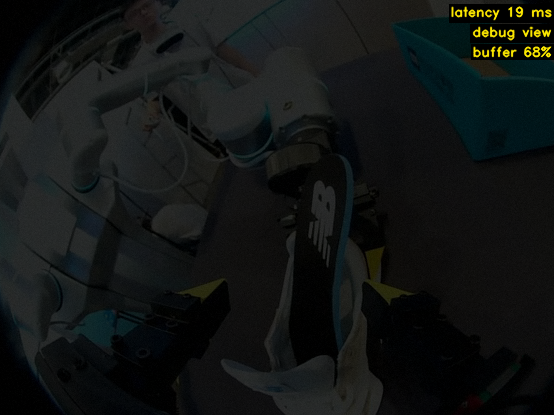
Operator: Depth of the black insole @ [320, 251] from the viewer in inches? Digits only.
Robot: 5.3
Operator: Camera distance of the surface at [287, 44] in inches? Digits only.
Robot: 52.4
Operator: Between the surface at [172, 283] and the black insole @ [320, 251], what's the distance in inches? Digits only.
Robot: 29.4
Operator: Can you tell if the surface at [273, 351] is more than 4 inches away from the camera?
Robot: Yes.
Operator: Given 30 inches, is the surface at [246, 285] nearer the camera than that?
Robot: Yes.
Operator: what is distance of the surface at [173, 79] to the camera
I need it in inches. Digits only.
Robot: 16.8
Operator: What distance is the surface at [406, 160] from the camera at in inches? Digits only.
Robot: 10.0
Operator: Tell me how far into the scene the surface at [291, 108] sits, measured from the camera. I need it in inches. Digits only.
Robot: 9.1
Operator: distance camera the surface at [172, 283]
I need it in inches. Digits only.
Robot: 26.2
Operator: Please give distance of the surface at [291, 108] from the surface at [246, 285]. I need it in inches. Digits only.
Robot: 11.9
